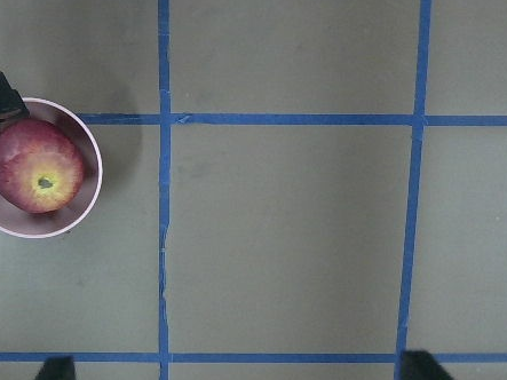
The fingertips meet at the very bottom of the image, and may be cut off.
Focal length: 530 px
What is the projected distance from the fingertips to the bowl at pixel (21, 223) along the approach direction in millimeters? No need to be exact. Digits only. 310
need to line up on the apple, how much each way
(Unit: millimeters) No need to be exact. 149 left and 38 up
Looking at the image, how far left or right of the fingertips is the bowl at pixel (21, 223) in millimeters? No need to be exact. 169 left
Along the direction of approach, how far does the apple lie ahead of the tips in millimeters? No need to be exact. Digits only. 288
